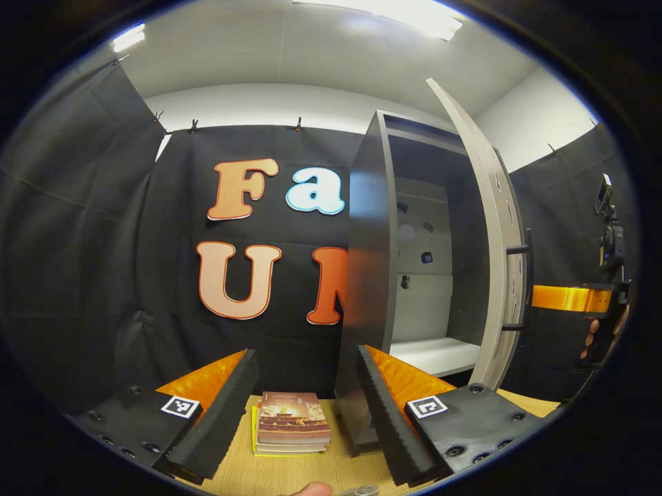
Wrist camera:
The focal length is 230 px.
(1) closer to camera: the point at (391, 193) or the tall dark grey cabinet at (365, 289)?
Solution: the point at (391, 193)
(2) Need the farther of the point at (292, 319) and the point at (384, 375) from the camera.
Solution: the point at (292, 319)
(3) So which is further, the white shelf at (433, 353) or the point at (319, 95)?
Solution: the point at (319, 95)
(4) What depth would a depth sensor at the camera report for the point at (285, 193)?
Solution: approximately 787 mm
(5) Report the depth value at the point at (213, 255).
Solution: approximately 691 mm
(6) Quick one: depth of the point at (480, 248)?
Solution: approximately 534 mm
